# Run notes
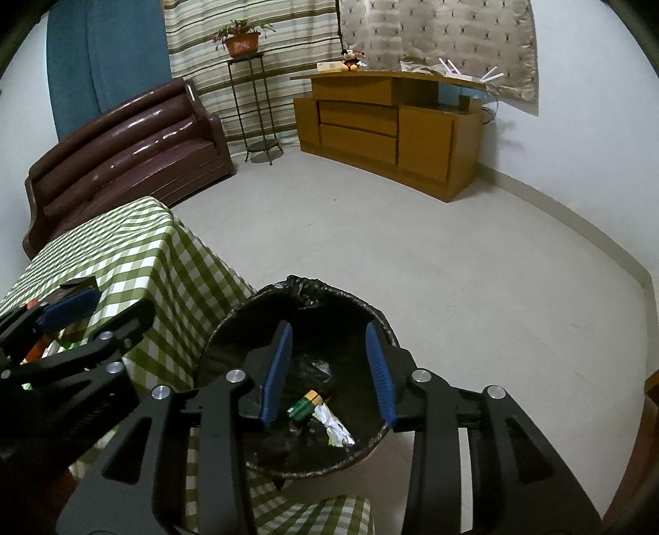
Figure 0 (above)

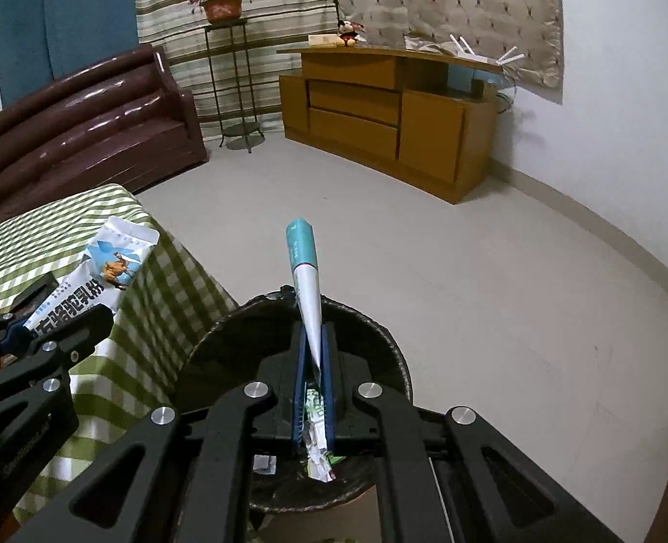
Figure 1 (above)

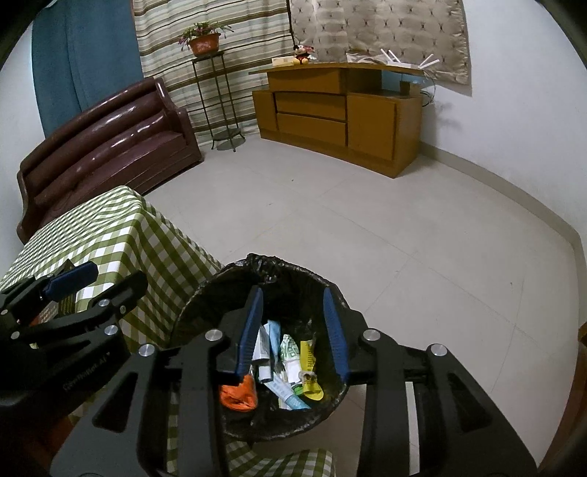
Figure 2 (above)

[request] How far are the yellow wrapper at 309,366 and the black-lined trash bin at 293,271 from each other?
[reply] About 11.7 centimetres.
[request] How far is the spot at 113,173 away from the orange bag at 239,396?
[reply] About 176.0 centimetres.
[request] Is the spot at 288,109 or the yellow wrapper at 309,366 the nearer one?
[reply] The yellow wrapper at 309,366.
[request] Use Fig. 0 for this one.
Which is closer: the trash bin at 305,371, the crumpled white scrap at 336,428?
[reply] The crumpled white scrap.
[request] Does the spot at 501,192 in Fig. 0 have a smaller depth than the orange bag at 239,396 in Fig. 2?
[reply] No.
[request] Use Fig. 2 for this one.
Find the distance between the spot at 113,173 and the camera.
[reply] About 123.0 centimetres.
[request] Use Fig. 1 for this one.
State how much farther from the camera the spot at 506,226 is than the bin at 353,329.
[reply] About 86.5 centimetres.
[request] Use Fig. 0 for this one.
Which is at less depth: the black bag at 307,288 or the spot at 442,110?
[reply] The black bag at 307,288.
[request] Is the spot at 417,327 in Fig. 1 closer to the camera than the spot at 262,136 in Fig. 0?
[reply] Yes.
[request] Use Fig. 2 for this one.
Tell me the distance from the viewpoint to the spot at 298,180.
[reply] About 129.2 centimetres.
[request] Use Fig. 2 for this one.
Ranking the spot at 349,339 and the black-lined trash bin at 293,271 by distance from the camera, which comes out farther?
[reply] The black-lined trash bin at 293,271.
